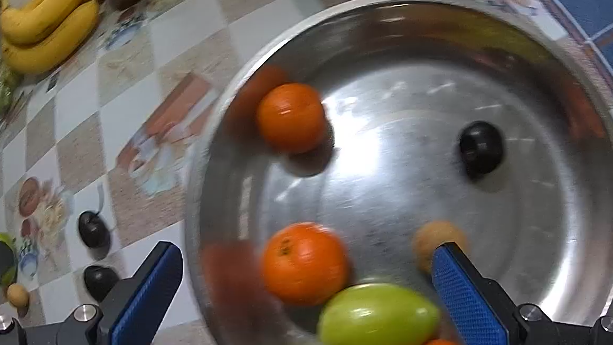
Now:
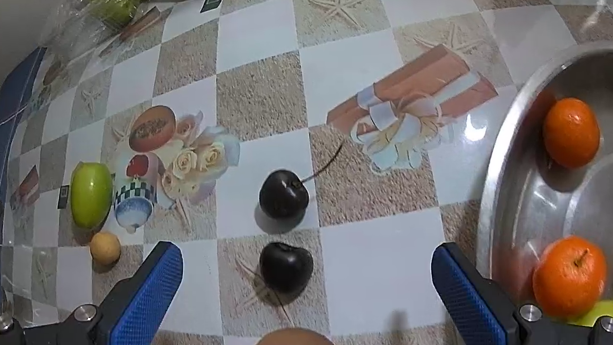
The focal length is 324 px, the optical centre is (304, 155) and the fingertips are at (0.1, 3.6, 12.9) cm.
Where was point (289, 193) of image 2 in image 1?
[90, 229]
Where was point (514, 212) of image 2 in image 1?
[237, 211]
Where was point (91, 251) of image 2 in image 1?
[10, 302]
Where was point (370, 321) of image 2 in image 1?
[165, 318]
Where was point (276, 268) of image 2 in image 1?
[95, 285]
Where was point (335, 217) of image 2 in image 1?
[128, 239]
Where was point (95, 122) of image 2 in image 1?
out of view
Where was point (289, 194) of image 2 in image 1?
[90, 229]
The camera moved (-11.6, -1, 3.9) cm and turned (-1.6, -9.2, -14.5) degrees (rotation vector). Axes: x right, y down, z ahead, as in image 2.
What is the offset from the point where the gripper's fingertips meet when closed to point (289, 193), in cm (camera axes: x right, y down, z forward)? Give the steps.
Same point in image 1: (90, 229)
Lens distortion: too large to triangulate
Depth ≈ 16.6 cm
Right of the camera = (x − centre x) × depth / focal length = (289 − 304) × 16.6 / 324 = -0.8 cm
Down from the camera = (y − centre y) × depth / focal length = (193 − 155) × 16.6 / 324 = 1.9 cm
From the fingertips = (right, down, depth) − fingertips = (-0.8, 1.9, 16.6) − (0.1, 3.6, 12.9) = (-0.9, -1.7, 3.7) cm
Would the fingertips close on that exact spot? no
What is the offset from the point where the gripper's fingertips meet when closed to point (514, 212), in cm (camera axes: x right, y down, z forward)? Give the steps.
Same point in image 1: (237, 211)
Lens distortion: too large to triangulate
Depth ≈ 13.7 cm
Right of the camera ≈ 10.6 cm
Down from the camera ≈ 2.8 cm
From the fingertips = (right, down, depth) − fingertips = (10.6, 2.8, 13.7) − (0.1, 3.6, 12.9) = (10.5, -0.8, 0.8) cm
Would the fingertips close on that exact spot? no
